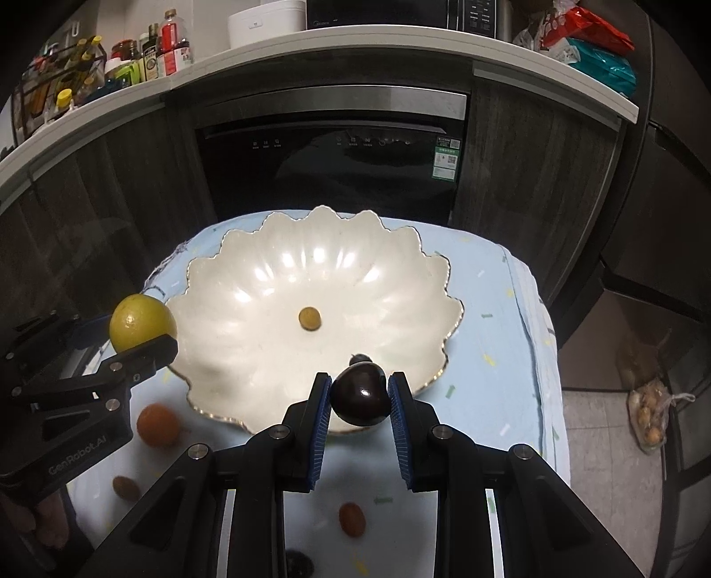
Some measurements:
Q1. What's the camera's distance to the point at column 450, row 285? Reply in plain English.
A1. Maybe 32.7 centimeters.

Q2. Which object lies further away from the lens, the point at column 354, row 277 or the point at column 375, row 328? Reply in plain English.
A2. The point at column 354, row 277 is more distant.

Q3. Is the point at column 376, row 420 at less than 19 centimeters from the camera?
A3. yes

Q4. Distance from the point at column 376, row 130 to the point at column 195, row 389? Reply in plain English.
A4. Close to 47.4 centimeters.

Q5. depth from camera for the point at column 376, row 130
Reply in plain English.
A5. 41.5 centimeters, roughly.

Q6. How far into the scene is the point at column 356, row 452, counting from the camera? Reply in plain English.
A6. Around 20.2 centimeters.

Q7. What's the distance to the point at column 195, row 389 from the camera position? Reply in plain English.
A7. About 17.7 centimeters from the camera.

